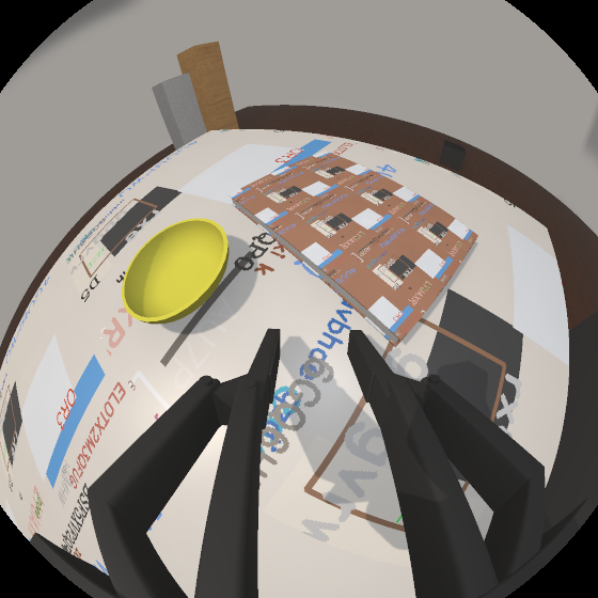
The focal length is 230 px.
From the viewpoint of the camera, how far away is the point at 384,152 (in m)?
0.258

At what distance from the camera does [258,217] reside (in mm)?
178

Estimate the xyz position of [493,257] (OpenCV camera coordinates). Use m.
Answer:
(0.183, -0.039, 0.154)

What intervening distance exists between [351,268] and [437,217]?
105mm

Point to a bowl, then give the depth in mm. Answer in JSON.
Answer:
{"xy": [175, 271], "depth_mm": 169}

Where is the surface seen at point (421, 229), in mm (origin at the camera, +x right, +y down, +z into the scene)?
(99, -57, 159)

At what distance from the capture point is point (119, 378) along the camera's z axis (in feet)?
0.421

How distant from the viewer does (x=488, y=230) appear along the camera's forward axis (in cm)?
17.2

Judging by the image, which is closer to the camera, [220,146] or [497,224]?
[497,224]

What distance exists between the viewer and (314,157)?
230 millimetres

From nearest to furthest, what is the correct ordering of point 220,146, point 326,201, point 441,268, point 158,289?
point 441,268 → point 158,289 → point 326,201 → point 220,146

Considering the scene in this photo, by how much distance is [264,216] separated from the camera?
17.8 cm

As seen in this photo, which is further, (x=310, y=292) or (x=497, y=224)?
(x=497, y=224)

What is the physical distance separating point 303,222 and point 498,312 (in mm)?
173

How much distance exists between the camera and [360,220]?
0.547 ft

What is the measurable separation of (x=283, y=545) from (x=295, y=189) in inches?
10.65

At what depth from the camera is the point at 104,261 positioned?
20.0 cm

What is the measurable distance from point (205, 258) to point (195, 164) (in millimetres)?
230

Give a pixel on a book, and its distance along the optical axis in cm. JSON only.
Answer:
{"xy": [361, 236], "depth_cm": 15.8}
